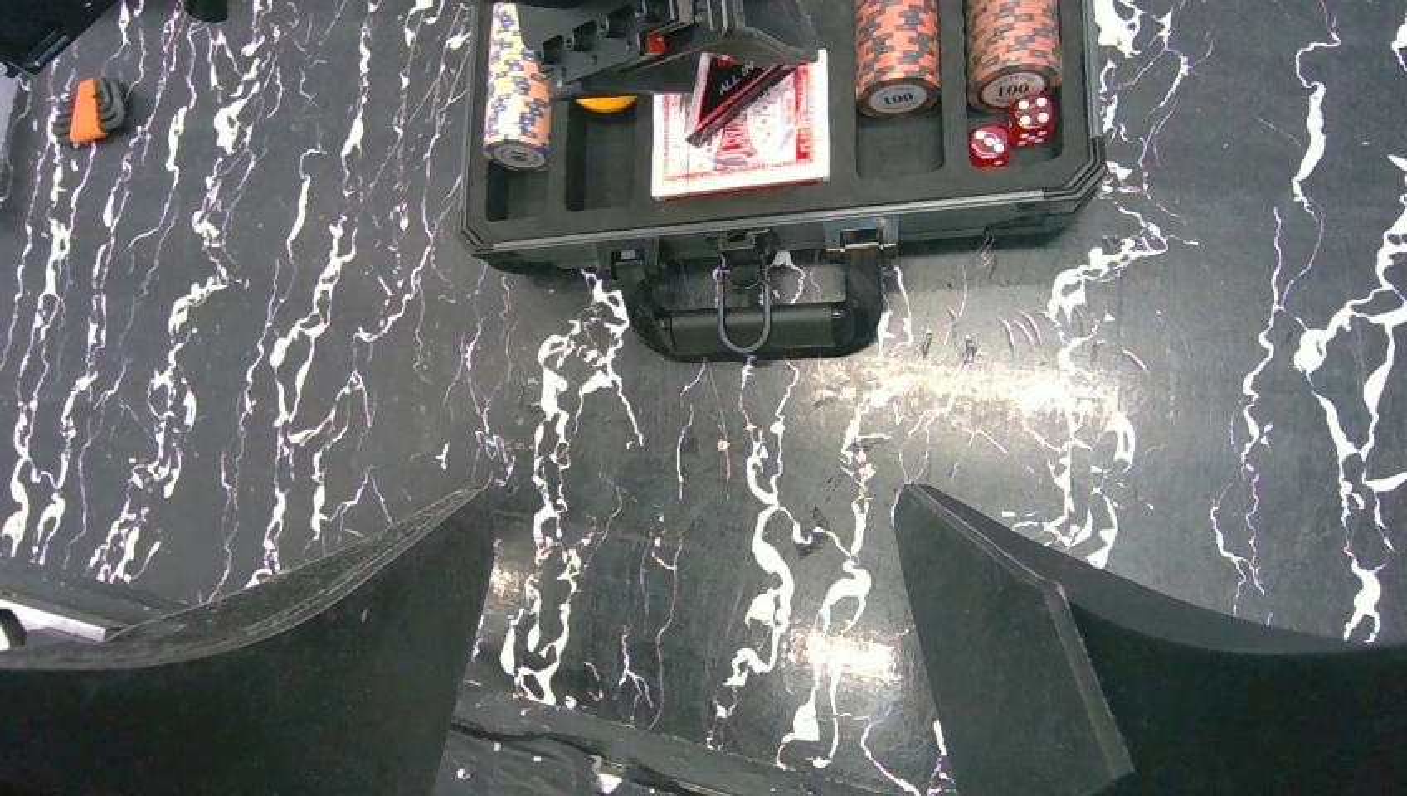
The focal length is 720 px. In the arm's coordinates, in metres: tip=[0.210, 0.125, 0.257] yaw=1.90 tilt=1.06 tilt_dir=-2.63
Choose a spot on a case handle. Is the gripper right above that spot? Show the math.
Case handle: at (747, 317)
Going straight down, the gripper lands at: (841, 509)
Error right in the picture ≈ -0.044 m
Error up in the picture ≈ 0.102 m
Picture right, in the arm's axes = (cos(yaw), sin(yaw)) = (cos(1.90), sin(1.90)) = (-0.323, 0.946)
Picture up, in the arm's axes = (-sin(yaw), cos(yaw)) = (-0.946, -0.323)
Move = error right × picture right + error up × picture up = -0.044 × (-0.323, 0.946) + 0.102 × (-0.946, -0.323) = (-0.082, -0.075) m
Goal = tip + move = (0.210, 0.125) + (-0.082, -0.075) = (0.128, 0.050) m
Distance to move = √((-0.082)² + (-0.075)²) = 0.111 m
Lined up (within 0.02 m)? 0.111 ≥ 0.02, so no
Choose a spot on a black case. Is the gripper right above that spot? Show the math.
Black case: at (929, 206)
Going straight down, the gripper lands at: (841, 509)
Error right in the picture ≈ 0.053 m
Error up in the picture ≈ 0.138 m
Picture right, in the arm's axes = (cos(yaw), sin(yaw)) = (cos(1.90), sin(1.90)) = (-0.323, 0.946)
Picture up, in the arm's axes = (-sin(yaw), cos(yaw)) = (-0.946, -0.323)
Move = error right × picture right + error up × picture up = 0.053 × (-0.323, 0.946) + 0.138 × (-0.946, -0.323) = (-0.148, 0.006) m
Goal = tip + move = (0.210, 0.125) + (-0.148, 0.006) = (0.062, 0.131) m
Distance to move = √((-0.148)² + 0.006²) = 0.148 m
Lined up (within 0.02 m)? 0.148 ≥ 0.02, so no
